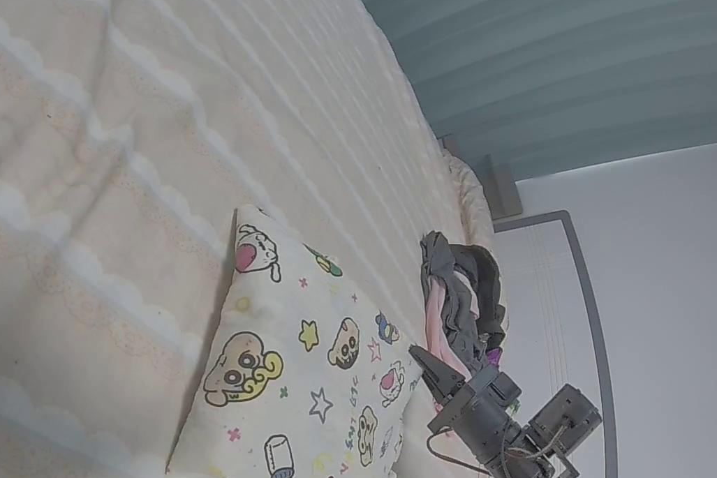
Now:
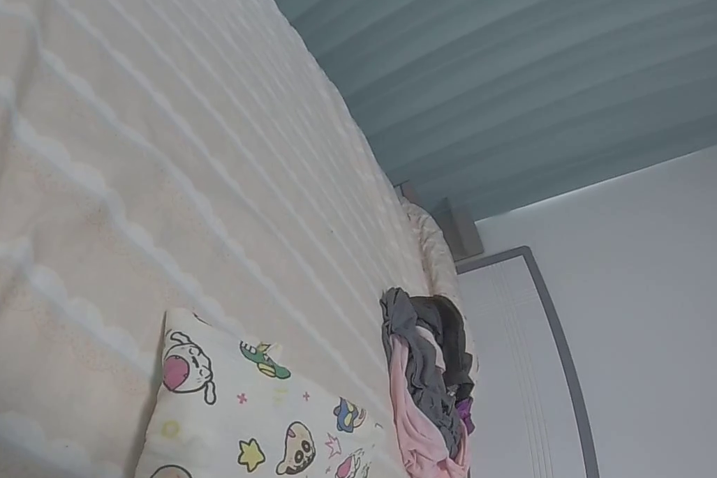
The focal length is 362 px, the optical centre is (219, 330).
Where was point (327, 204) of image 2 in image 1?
[374, 142]
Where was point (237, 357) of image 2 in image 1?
[299, 247]
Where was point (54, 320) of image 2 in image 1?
[150, 201]
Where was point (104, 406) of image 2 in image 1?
[190, 282]
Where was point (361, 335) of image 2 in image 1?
[403, 269]
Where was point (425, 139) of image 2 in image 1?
[470, 93]
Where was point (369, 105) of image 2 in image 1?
[415, 53]
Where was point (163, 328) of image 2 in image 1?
[234, 222]
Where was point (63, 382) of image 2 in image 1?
[158, 255]
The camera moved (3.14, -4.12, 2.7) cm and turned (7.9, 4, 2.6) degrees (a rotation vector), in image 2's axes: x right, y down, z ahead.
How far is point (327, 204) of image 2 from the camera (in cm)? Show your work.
Same point in image 1: (374, 142)
Lens distortion: too large to triangulate
Depth by eye ≈ 58.4 cm
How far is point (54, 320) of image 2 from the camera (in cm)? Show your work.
Same point in image 1: (150, 201)
Lens distortion: too large to triangulate
Depth by eye ≈ 18.9 cm
